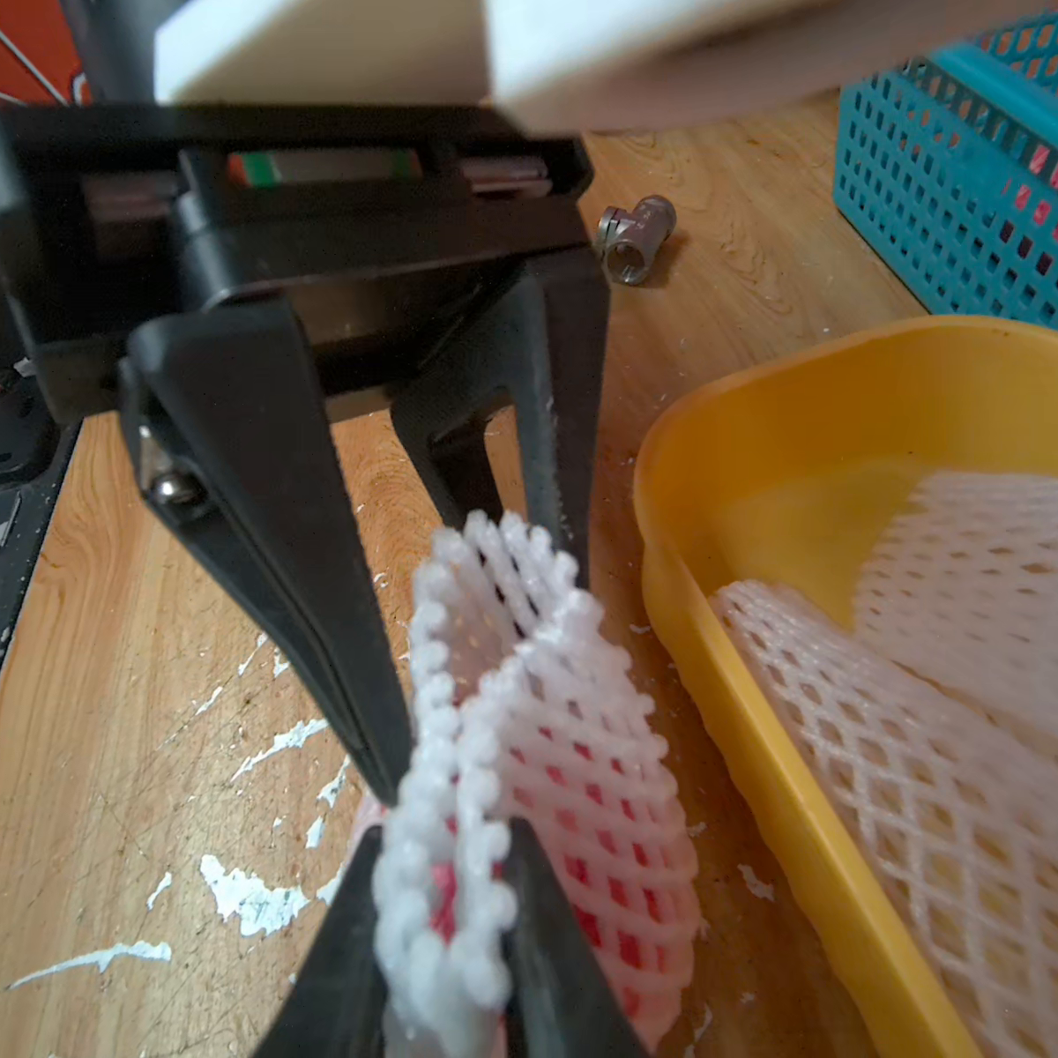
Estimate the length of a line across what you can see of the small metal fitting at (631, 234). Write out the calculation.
True size ≈ 3.6 cm
Endpoints: (601, 218), (658, 249)
Apparent size = sqrt((658 - 601)^2 + (249 - 218)^2) = 65 px
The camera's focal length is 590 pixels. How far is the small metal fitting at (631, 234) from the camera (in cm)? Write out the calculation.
Distance = focal length * true size / apparent size = 590 * 3.6 / 65 = 32.7 cm
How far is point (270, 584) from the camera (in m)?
0.094
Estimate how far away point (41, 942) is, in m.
0.191
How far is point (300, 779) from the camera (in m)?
0.210
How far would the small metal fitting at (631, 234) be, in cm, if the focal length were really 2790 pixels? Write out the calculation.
Distance = focal length * true size / apparent size = 2790 * 3.6 / 65 = 154.5 cm
